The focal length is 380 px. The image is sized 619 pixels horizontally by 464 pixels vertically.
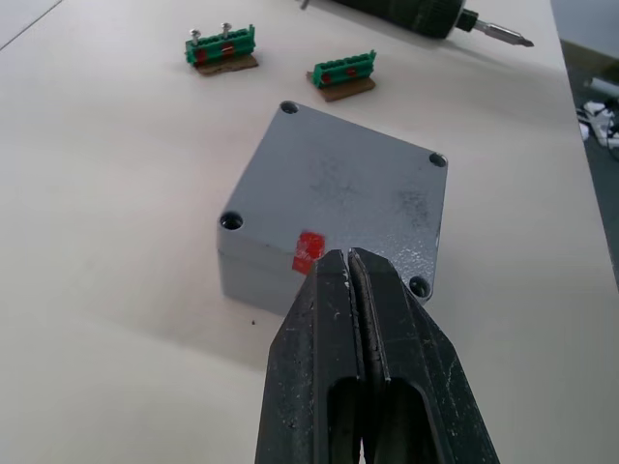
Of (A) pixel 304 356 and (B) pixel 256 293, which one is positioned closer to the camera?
(A) pixel 304 356

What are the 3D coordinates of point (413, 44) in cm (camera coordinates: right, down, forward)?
(8.8, -15.9, 32.2)

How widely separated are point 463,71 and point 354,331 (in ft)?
1.043

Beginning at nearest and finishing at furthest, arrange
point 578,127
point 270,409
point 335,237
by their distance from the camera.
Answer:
point 270,409 → point 335,237 → point 578,127

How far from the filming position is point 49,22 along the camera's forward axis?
253 millimetres

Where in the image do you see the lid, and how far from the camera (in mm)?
(344, 197), 148 mm

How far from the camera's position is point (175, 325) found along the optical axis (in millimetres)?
162

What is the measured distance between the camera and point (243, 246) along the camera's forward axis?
0.134 m

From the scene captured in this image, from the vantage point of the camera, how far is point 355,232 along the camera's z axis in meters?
0.140

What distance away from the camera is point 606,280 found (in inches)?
8.96

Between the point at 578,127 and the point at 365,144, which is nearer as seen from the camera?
the point at 365,144

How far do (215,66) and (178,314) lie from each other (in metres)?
0.171

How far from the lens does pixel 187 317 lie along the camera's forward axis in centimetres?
16.5

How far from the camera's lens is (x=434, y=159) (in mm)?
170

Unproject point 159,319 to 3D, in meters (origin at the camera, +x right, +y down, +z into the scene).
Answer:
(-0.065, 0.038, 0.163)

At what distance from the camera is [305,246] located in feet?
0.430

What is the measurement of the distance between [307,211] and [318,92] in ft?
0.501
